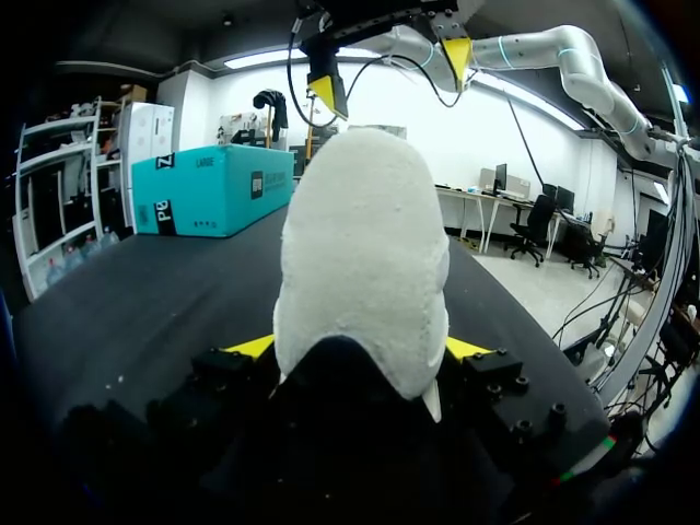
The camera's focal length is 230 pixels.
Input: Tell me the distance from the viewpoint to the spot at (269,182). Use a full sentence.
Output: The estimated depth of the spot at (269,182) from the camera is 0.50 m.
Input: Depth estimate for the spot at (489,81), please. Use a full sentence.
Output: Seen from the camera, the spot at (489,81) lies at a depth of 2.08 m.
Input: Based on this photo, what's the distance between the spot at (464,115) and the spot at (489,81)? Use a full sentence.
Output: The actual distance between the spot at (464,115) and the spot at (489,81) is close to 0.71 m.
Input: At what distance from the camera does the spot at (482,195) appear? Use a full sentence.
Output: The spot at (482,195) has a depth from the camera of 2.49 m.
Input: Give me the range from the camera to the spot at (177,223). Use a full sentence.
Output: In this image, the depth of the spot at (177,223) is roughly 0.33 m.
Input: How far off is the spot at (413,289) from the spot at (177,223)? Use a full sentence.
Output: A string stretched from the spot at (177,223) to the spot at (413,289) would measure 0.45 m.
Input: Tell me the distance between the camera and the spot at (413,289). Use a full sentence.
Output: The distance from the camera to the spot at (413,289) comes out to 0.07 m.
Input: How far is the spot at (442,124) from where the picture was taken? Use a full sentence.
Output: The spot at (442,124) appears at a camera distance of 2.62 m.
